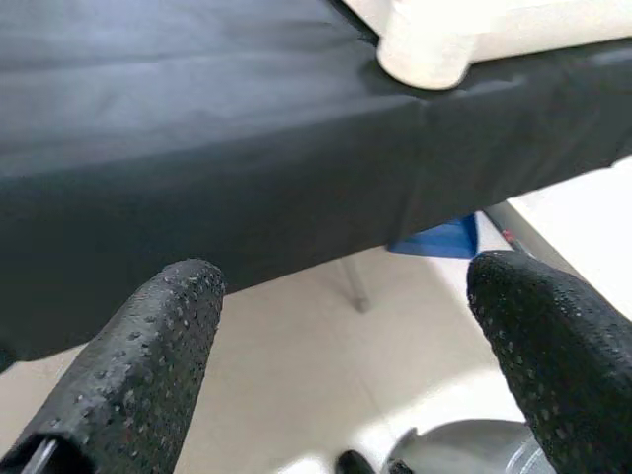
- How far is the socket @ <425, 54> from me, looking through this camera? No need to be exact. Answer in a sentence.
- The socket @ <425, 54> lies at roughly 220 millimetres from the camera.
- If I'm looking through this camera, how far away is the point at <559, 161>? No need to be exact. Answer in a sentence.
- The photo places the point at <559, 161> at a depth of 355 millimetres.
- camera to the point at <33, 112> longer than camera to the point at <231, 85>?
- No.
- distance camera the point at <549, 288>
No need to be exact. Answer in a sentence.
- The estimated depth of the point at <549, 288> from the camera is 74 millimetres.
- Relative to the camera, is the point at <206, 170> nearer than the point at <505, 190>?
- Yes.
